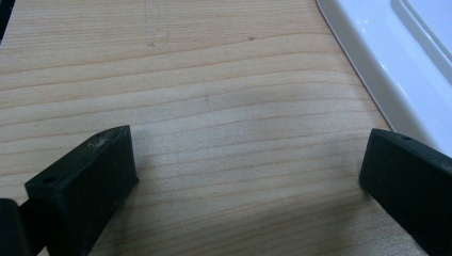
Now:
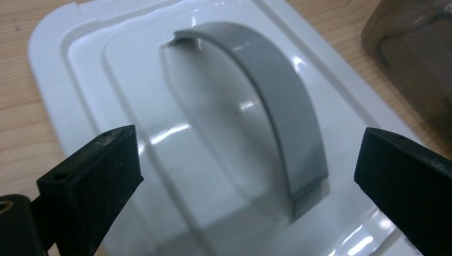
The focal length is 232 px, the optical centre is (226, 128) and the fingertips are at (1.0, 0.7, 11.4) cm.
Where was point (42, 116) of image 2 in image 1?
[331, 48]
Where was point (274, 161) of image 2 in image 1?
out of view
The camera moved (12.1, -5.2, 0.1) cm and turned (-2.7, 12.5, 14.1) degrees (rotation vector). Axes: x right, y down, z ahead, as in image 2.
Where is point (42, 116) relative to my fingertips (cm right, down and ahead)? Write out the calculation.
Match in image 1: (331, 48)
Lens distortion: small
With the camera's turn undone = (331, 48) rotated by (2.7, -12.5, -14.1) degrees = (254, 25)
Parallax in x = 254 - 42 = 212 px
Pixels from centre = 254 - 226 = 28 px
Depth = (focal length · move right - pixels from centre · move ahead) / parallax = (232 · 12.1 - 28 · 0.1) / 212 = (2807.2 - 2.8) / 212 = 2804.4 / 212 = 13.2 cm
Right of the camera ≈ -10.6 cm
Down from the camera ≈ -0.7 cm
Offset = (right, down, depth) - fingertips = (-10.6, -0.7, 13.2) - (1.0, 0.7, 11.4) = (-11.6, -1.4, 1.8) cm
Would the fingertips close on that exact spot? no
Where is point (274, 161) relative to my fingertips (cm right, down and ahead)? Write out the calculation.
Match in image 1: out of view, so can't triangulate
Depth ≈ 13.5 cm
Right of the camera = (x - centre x) · depth / focal length = (274 - 226) · 13.5 / 232 = 2.8 cm
Down from the camera = (y - centre y) · depth / focal length = (161 - 128) · 13.5 / 232 = 1.9 cm
Offset = (right, down, depth) - fingertips = (2.8, 1.9, 13.5) - (1.0, 0.7, 11.4) = (1.8, 1.2, 2.1) cm
Would the fingertips close on that exact spot? no
